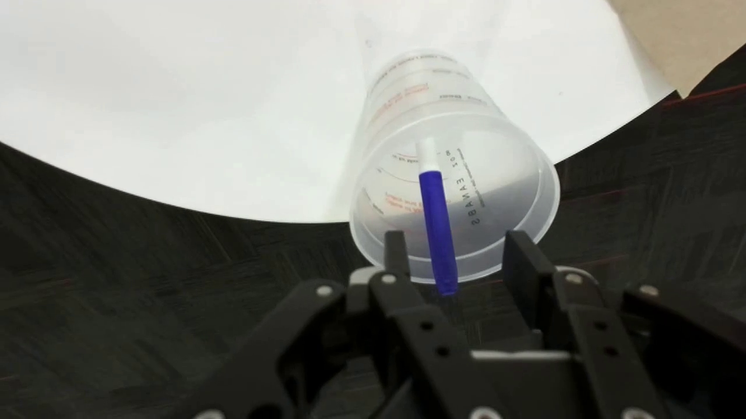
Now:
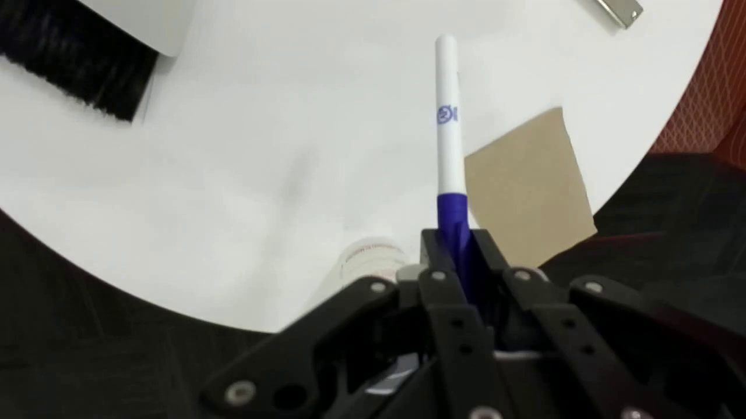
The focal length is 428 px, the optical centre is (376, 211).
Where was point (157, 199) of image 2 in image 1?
[78, 37]
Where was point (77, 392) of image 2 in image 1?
[224, 311]
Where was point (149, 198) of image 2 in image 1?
[67, 38]
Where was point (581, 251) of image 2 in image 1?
out of view
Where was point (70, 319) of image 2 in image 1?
[198, 248]
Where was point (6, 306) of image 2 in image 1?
[144, 243]
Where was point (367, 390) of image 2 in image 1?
on the gripper
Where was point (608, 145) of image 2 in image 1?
out of view
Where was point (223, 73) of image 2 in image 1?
out of view
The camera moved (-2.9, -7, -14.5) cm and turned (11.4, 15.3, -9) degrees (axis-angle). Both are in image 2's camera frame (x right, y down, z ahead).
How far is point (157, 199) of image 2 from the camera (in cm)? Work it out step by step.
Match in image 1: (78, 37)
Lens distortion: small
Without the rotation = (78, 37) rotated by (-11.4, -15.3, 9) degrees = (-65, 40)
Parallax in x = -65 - 157 = -222 px
Pixels from centre = -65 - 376 = -441 px
Depth = (focal length * move right - pixels from centre * move ahead) / parallax = (428 * (-2.9) - (-441) * (-14.5)) / (-222) = (-1241.2 - 6394.5) / (-222) = -7635.7 / (-222) = 34.4 cm
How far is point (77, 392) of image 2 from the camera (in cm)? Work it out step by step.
Match in image 1: (224, 311)
Lens distortion: small
Without the rotation = (224, 311) rotated by (-11.4, -15.3, 9) degrees = (34, 389)
Parallax in x = 34 - 77 = -43 px
Pixels from centre = 34 - 376 = -342 px
Depth = (focal length * move right - pixels from centre * move ahead) / parallax = (428 * (-2.9) - (-342) * (-14.5)) / (-43) = (-1241.2 - 4959) / (-43) = -6200.2 / (-43) = 144.2 cm
